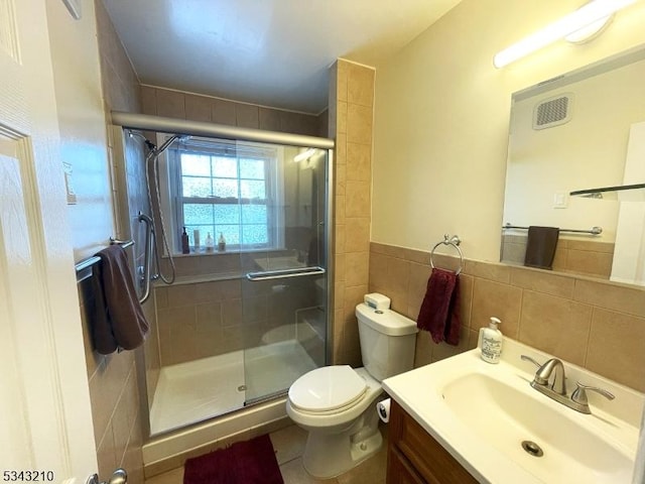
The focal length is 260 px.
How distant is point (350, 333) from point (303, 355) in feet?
1.53

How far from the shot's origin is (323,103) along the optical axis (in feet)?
7.62

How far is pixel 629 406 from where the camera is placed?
78cm

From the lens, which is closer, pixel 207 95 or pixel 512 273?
pixel 512 273

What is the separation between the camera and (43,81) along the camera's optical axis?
1.53ft

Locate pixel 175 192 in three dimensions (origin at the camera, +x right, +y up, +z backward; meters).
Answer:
(-1.25, 0.43, -2.26)

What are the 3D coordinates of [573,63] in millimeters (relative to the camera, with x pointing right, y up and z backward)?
(852, 606, -898)

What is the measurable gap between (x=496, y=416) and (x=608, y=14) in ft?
4.34

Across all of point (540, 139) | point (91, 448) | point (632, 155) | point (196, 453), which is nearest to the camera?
point (91, 448)

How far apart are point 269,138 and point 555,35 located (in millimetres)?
1316

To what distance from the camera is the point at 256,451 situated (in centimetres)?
160

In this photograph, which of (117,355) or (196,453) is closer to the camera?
(117,355)

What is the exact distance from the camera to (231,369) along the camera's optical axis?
231 cm

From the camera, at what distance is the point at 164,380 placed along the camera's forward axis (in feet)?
7.01

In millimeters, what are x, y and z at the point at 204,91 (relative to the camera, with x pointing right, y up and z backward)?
(-937, 1192, -2096)

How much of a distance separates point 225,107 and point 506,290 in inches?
93.3

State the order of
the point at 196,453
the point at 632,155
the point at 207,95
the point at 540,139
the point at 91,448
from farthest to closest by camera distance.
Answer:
the point at 207,95 → the point at 196,453 → the point at 540,139 → the point at 632,155 → the point at 91,448

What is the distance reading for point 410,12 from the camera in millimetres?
1271

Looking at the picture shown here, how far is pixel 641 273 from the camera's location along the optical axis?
77cm

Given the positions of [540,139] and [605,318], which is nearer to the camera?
[605,318]

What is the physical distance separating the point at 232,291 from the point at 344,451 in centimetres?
148

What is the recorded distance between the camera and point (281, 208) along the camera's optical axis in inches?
75.3

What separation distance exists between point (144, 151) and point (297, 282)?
57.9 inches
